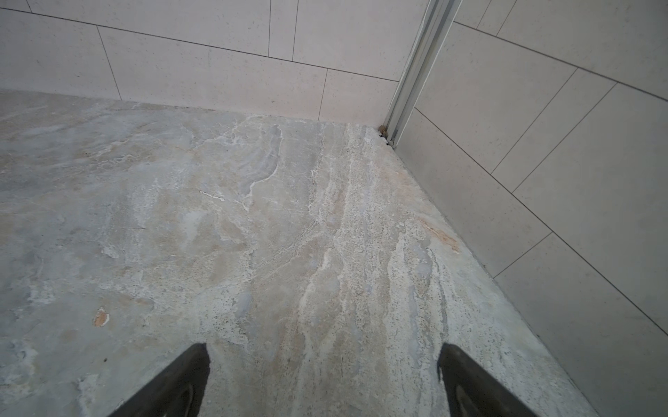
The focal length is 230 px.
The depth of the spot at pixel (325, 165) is 327 millimetres.
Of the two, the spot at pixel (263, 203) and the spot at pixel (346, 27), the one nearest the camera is the spot at pixel (263, 203).
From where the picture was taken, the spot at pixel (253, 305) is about 175 millimetres away.
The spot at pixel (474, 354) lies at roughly 183 millimetres from the camera.
